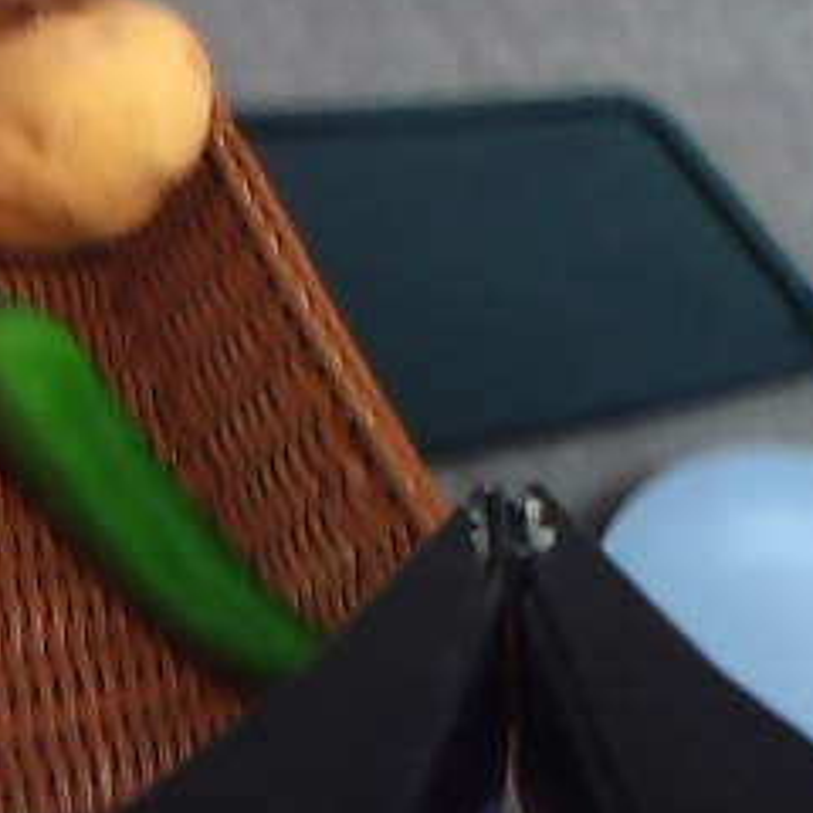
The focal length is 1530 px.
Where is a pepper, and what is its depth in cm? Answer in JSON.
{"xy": [45, 411], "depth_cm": 38.7}
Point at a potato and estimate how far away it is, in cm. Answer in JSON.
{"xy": [72, 116], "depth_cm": 41.5}
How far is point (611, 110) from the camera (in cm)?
66.8
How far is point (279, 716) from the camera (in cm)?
9.1
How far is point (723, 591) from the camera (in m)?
0.49
